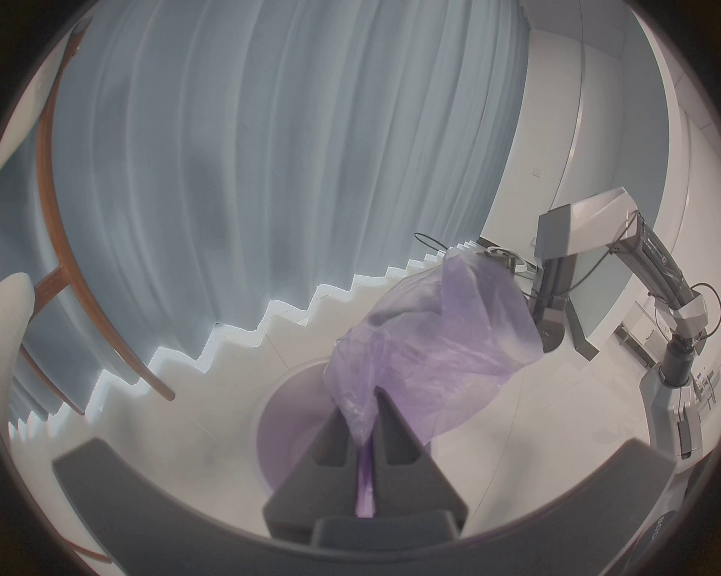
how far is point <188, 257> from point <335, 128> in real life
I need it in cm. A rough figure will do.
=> That's roughly 49 cm.
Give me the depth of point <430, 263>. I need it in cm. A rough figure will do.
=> Maybe 123 cm.
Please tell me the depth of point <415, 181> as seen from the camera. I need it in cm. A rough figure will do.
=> I'd estimate 72 cm.
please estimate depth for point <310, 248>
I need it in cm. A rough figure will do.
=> Estimated at 51 cm.
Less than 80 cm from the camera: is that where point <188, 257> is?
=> Yes.
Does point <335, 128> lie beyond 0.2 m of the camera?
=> Yes.
